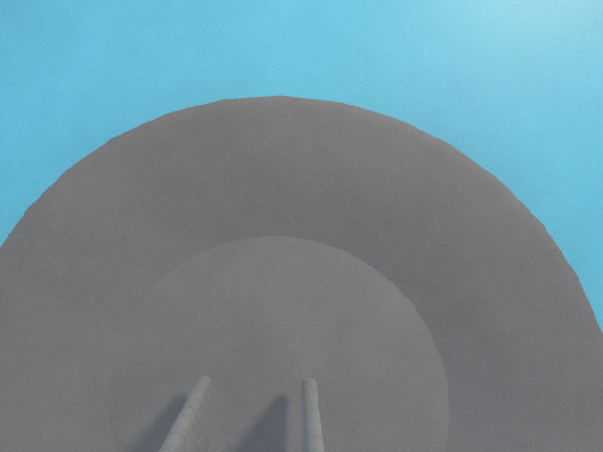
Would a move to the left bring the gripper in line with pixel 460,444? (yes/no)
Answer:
No
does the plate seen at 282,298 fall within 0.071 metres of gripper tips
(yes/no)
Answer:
Yes
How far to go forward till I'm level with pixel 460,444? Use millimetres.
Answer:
9
